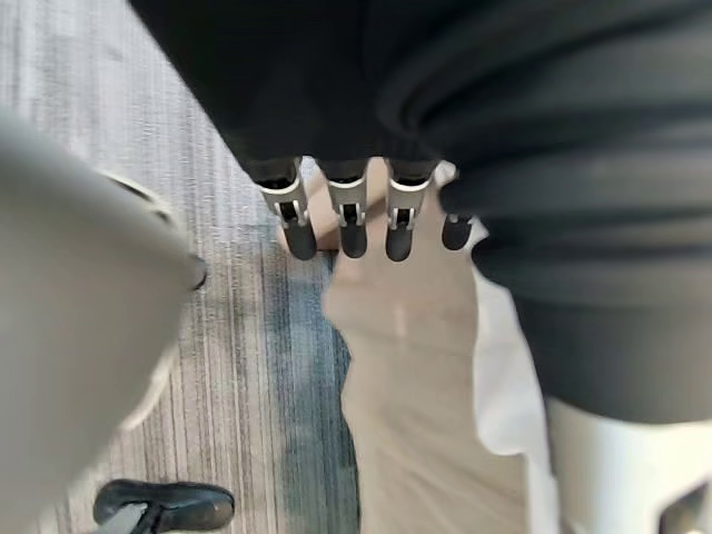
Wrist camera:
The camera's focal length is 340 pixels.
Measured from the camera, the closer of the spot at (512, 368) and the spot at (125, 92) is the spot at (512, 368).
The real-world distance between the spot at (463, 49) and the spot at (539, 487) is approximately 0.16 metres.
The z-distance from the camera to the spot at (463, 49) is 0.05 metres.
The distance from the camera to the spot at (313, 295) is 0.56 metres.
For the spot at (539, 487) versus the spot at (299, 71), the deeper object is the spot at (539, 487).
